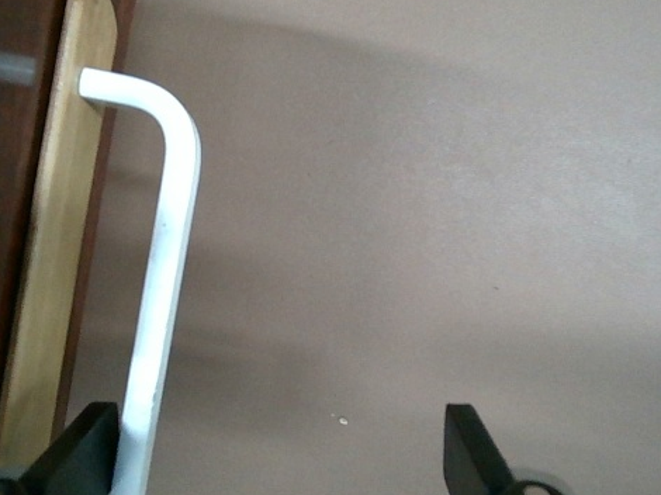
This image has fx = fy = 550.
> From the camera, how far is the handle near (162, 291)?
13.7 cm
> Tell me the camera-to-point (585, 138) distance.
28.3 cm
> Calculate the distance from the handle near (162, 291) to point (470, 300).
18.9 cm
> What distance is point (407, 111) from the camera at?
28.1 cm
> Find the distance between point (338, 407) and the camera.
28.8 cm
